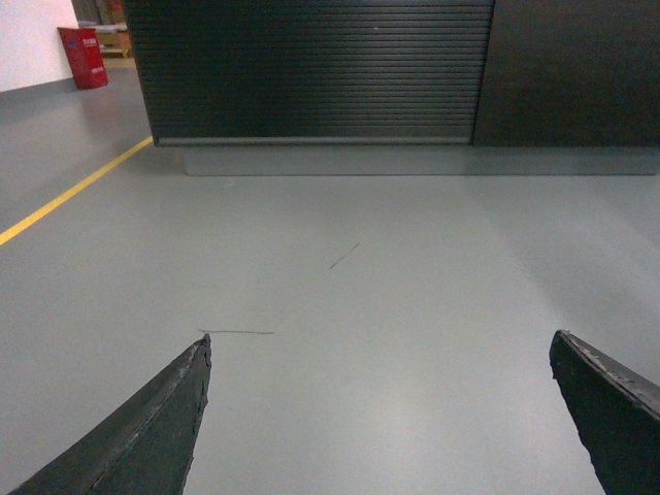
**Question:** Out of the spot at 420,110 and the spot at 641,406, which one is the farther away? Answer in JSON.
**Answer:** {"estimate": "spot at 420,110"}

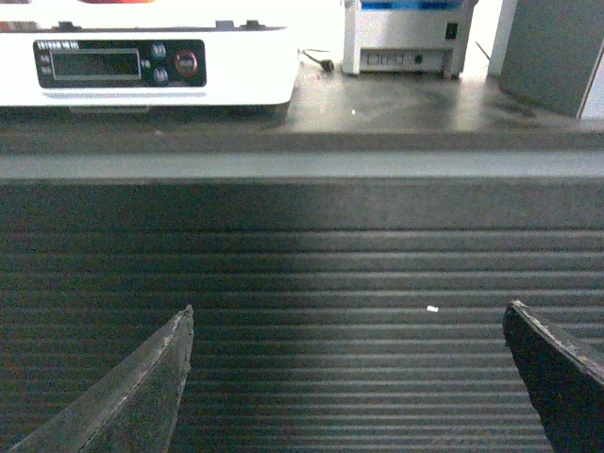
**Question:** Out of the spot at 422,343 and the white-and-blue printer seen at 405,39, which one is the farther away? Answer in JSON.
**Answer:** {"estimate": "white-and-blue printer seen at 405,39"}

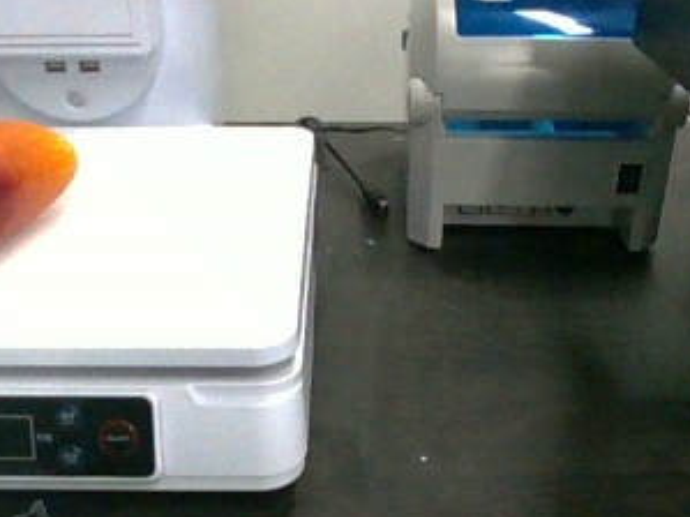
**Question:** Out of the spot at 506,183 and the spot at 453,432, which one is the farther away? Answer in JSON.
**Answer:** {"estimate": "spot at 506,183"}

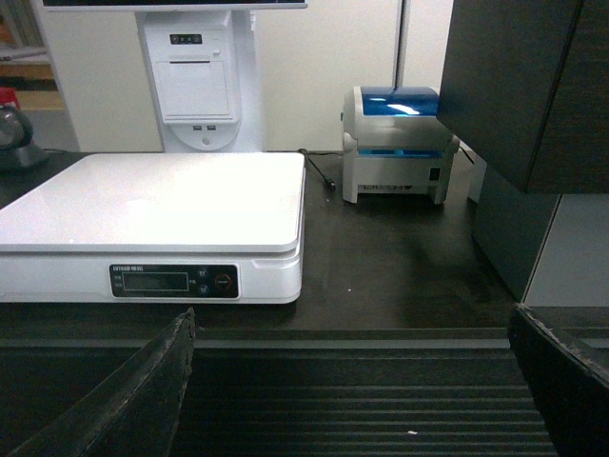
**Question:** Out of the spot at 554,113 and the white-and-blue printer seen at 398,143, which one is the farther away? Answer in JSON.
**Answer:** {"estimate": "white-and-blue printer seen at 398,143"}

